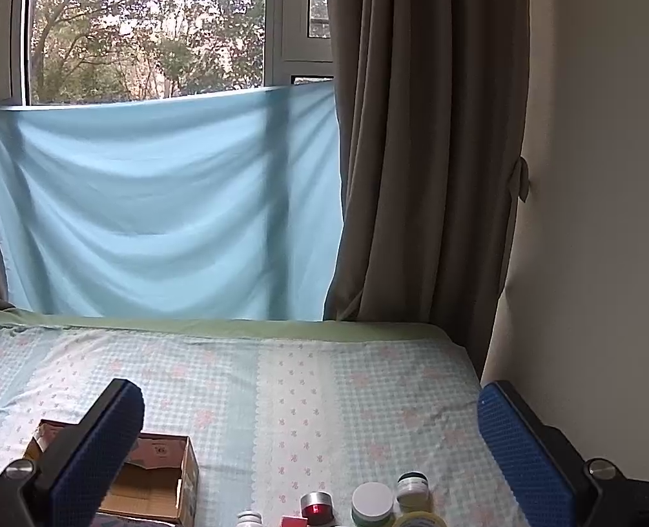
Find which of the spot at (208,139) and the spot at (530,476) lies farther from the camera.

spot at (208,139)

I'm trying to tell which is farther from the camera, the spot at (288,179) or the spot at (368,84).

spot at (288,179)

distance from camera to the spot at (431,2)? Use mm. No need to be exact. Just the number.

736

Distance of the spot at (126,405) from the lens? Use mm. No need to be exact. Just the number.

94

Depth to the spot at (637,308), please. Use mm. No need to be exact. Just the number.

537

